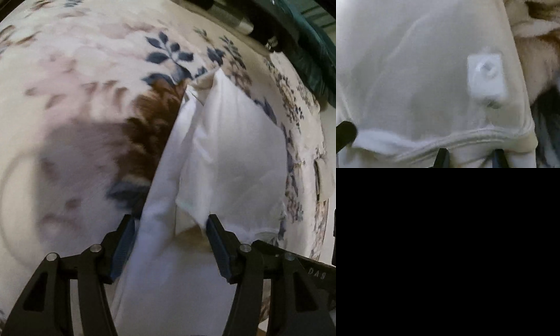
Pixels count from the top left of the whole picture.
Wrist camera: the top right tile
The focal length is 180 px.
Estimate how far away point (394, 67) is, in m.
0.121
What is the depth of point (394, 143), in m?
0.133
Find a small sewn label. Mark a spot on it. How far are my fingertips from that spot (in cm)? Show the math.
Where the fingertips would meet: pixel (472, 157), depth ≈ 12.9 cm
Small sewn label: pixel (488, 76), depth ≈ 10.2 cm
Forward = object depth − fingertip depth = 10.2 − 12.9 = -2.7 cm
Right of the fingertips ≈ 0.9 cm
Down from the fingertips ≈ -5.4 cm
Distance = √(forward² + right² + down²) = √((-2.7)² + 0.9² + (-5.4)²) = 6.1 cm
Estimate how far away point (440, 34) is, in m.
0.107
